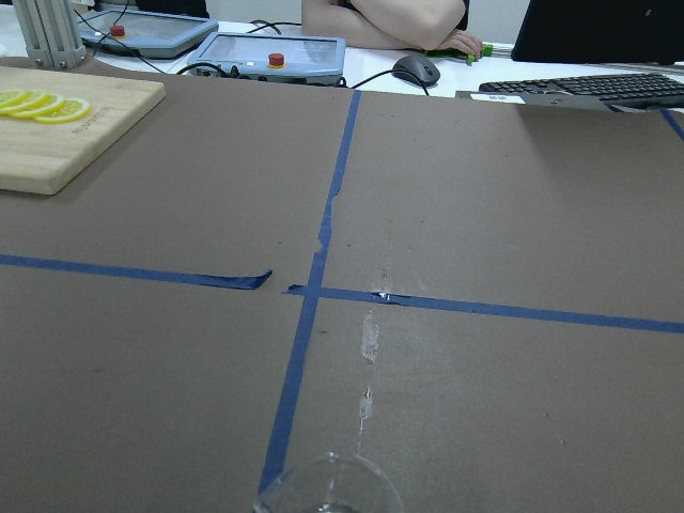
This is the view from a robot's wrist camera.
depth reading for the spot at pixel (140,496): 233 mm
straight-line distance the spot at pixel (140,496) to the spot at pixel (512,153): 474 mm
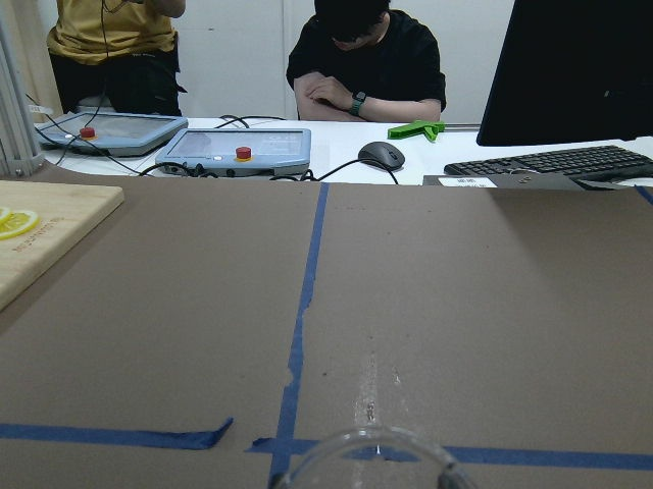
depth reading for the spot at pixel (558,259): 461 mm
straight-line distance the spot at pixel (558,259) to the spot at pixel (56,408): 436 mm
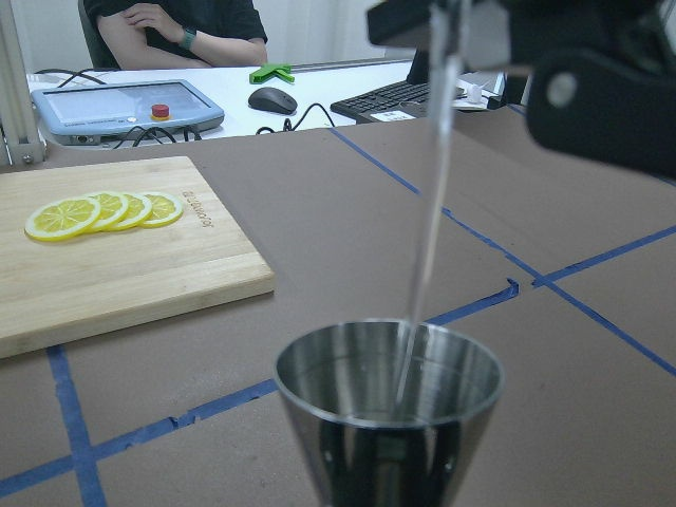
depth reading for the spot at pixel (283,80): 1250 mm
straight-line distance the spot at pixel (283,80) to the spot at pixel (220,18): 338 mm
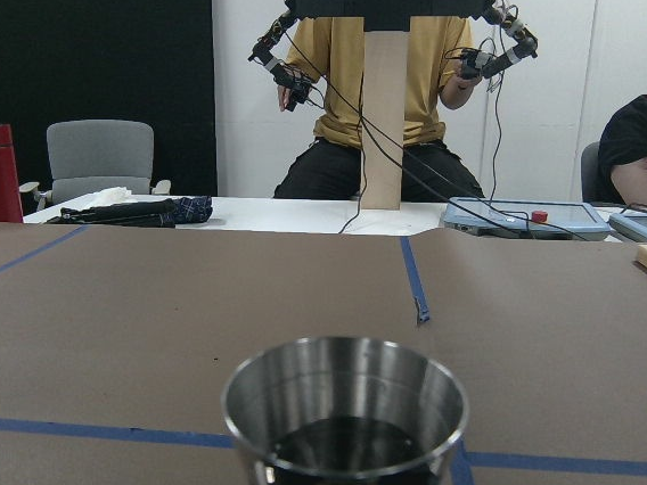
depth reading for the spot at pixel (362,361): 147 mm
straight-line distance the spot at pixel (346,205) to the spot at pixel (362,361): 1139 mm
